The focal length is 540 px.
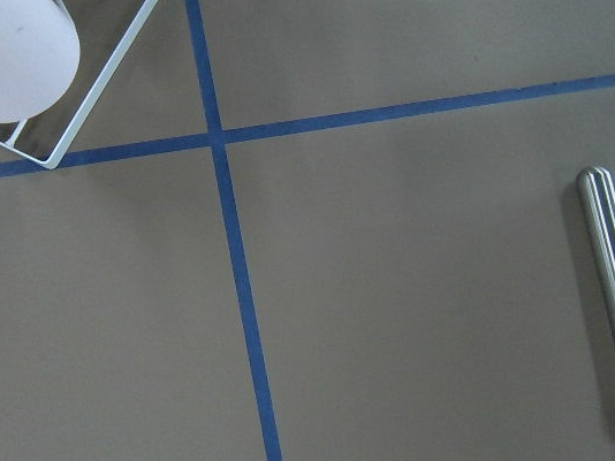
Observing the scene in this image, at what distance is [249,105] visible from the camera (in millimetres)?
390

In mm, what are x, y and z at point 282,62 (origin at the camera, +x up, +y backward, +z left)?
(123, -398, 18)

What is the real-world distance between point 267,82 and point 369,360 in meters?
0.213

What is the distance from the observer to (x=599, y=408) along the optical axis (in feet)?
1.269

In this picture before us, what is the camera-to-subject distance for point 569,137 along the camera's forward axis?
41.5 cm

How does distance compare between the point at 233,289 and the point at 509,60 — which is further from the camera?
the point at 509,60

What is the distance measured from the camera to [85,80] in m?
0.378

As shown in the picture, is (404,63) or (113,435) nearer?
(113,435)

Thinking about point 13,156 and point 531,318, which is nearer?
point 13,156

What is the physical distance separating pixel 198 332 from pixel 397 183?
177 mm

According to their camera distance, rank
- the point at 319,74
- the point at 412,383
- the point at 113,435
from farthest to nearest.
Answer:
the point at 319,74 > the point at 412,383 > the point at 113,435

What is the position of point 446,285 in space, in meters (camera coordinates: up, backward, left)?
(-0.040, -0.387, -0.101)

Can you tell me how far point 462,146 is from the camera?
0.404 metres

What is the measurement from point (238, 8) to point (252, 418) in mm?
293

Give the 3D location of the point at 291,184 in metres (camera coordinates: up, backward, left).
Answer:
(0.033, -0.386, 0.011)

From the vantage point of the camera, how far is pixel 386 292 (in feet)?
1.254

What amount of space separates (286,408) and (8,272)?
0.673ft

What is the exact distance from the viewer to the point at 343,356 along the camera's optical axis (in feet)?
1.222

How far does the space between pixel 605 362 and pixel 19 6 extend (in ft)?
1.410

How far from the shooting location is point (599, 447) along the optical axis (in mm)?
383

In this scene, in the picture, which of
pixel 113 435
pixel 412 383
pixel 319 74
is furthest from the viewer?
pixel 319 74

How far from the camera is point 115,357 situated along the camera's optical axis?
0.355m

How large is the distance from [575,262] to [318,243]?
196 millimetres
